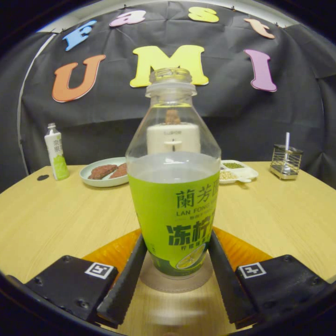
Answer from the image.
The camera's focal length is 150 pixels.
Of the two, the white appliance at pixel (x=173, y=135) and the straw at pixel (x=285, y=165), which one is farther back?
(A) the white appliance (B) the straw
B
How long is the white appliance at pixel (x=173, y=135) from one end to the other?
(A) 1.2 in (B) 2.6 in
A
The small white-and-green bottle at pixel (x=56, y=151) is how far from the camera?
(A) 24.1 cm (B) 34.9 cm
B
